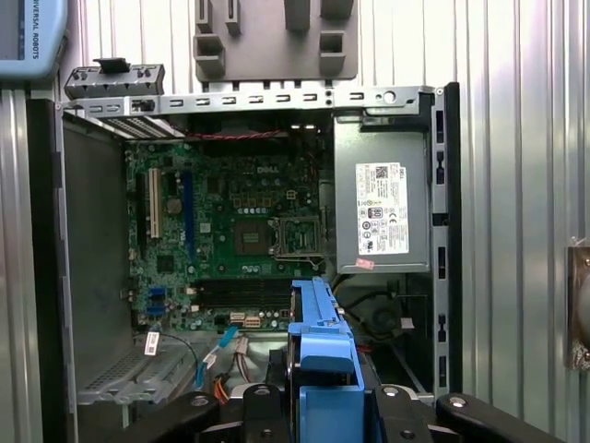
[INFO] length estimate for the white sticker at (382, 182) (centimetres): 7.7
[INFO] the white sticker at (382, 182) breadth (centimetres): 4.2
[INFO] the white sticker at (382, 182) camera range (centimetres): 30.9
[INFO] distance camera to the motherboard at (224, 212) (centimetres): 45.8
